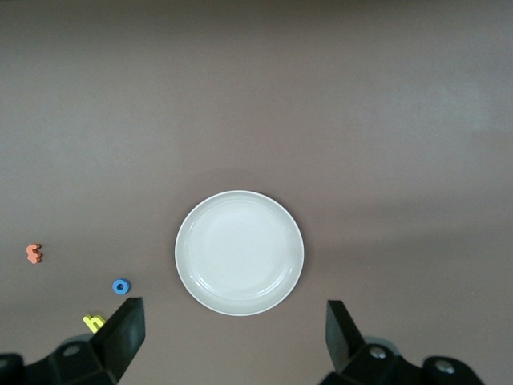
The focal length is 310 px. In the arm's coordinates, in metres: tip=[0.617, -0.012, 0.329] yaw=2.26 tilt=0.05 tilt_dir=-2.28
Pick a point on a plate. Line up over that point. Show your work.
Plate: at (239, 250)
Spot straight below the gripper: (251, 217)
Error right in the picture ≈ -0.021 m
Error up in the picture ≈ -0.054 m
Picture right, in the arm's axes = (cos(yaw), sin(yaw)) = (cos(2.26), sin(2.26)) = (-0.636, 0.772)
Picture up, in the arm's axes = (-sin(yaw), cos(yaw)) = (-0.772, -0.636)
Move = error right · picture right + error up · picture up = -0.021 · (-0.636, 0.772) + (-0.054) · (-0.772, -0.636) = (0.055, 0.018) m
Target = tip + move = (0.617, -0.012) + (0.055, 0.018) = (0.672, 0.006) m
Length of the move = √(0.055² + 0.018²) = 0.058 m
Lined up to begin with (within 0.02 m)? 0.058 ≥ 0.02, so no
